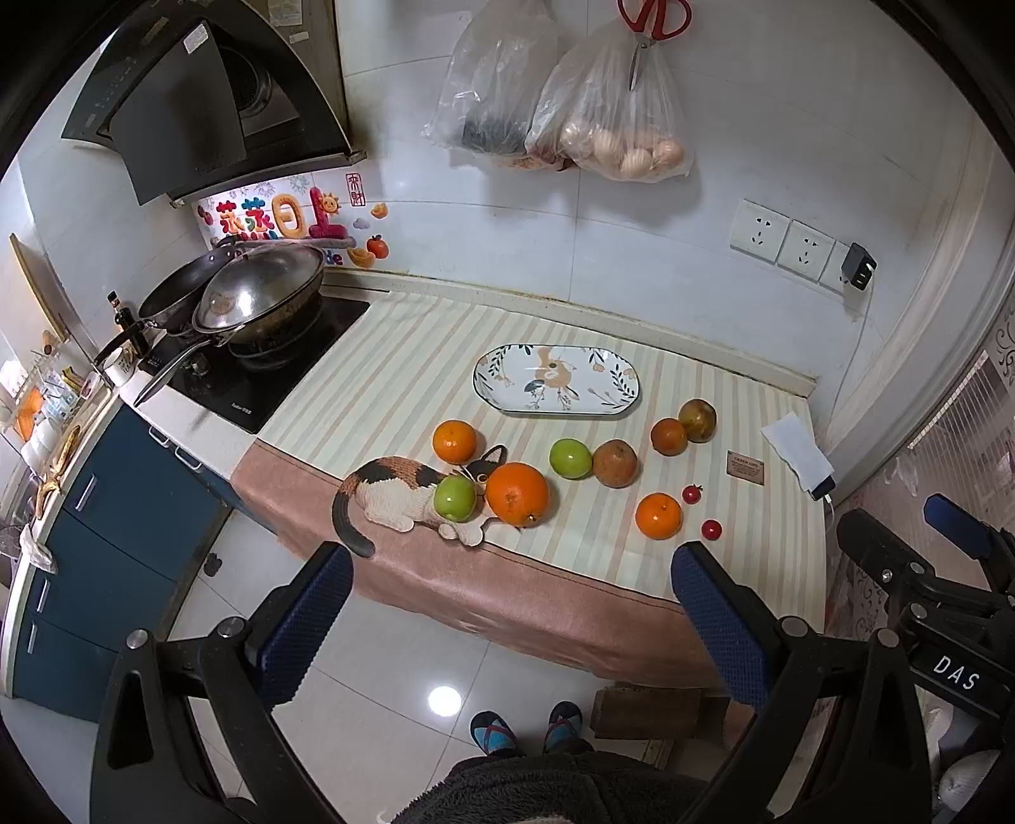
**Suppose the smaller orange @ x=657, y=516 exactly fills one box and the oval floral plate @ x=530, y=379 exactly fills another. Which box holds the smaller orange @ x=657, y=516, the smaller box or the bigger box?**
the smaller box

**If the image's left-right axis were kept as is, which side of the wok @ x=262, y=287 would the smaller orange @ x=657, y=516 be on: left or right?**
right

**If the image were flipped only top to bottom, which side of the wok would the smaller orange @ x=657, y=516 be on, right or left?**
right

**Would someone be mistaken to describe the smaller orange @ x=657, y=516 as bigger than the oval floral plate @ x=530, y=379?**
yes

